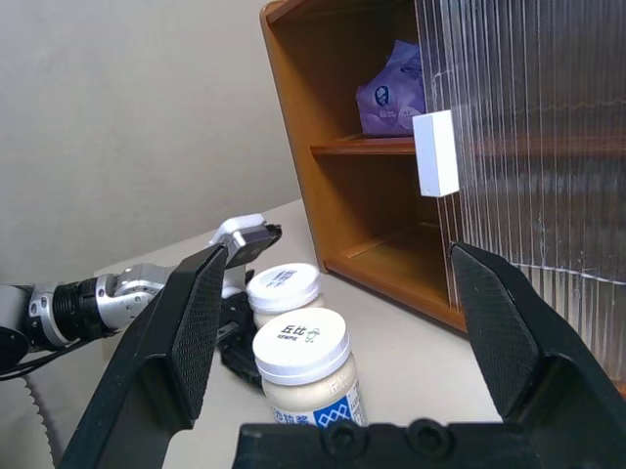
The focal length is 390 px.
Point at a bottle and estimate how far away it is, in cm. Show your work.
Pixel: (288, 287)
Endpoints: (249, 304), (319, 278)
Span in the image = √((319 − 249)² + (304 − 278)²) = 75 px
Physical span ≈ 5.5 cm
Depth = focal length × physical span / span in the image = 390 × 5.5 / 75 = 28.6 cm
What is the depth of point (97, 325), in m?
0.344
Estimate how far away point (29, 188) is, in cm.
86.2
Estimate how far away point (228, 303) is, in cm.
34.3
